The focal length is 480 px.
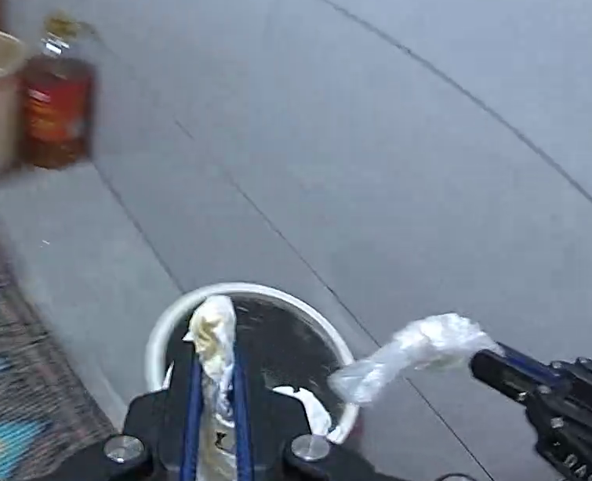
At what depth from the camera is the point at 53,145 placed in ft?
3.171

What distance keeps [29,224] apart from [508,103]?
2.919 feet

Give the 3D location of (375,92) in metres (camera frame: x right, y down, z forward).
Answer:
(0.084, -0.150, 0.475)

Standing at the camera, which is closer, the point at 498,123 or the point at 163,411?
the point at 163,411

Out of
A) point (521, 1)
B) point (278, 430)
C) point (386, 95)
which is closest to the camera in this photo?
point (278, 430)

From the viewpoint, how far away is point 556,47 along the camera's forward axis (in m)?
0.328

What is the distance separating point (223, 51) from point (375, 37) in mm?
256

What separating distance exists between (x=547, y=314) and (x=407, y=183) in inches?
7.56

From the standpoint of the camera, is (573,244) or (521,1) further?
(573,244)

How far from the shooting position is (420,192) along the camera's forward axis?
0.473 meters

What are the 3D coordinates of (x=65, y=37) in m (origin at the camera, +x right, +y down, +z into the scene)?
(-0.459, -0.420, 0.838)

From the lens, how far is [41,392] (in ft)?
0.737

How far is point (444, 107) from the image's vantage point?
0.424m

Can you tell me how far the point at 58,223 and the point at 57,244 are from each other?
61 mm

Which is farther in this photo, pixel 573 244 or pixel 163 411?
pixel 573 244

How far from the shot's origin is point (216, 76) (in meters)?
0.652

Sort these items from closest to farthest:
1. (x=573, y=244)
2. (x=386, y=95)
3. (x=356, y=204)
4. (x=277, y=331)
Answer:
(x=573, y=244) → (x=386, y=95) → (x=356, y=204) → (x=277, y=331)

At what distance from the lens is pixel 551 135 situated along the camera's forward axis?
356mm

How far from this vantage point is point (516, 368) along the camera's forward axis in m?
0.239

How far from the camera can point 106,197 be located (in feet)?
3.297

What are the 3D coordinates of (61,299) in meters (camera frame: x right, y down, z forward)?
(-0.420, 0.111, 0.793)

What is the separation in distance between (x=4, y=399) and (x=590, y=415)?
0.307 metres

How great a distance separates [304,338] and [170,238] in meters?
0.385
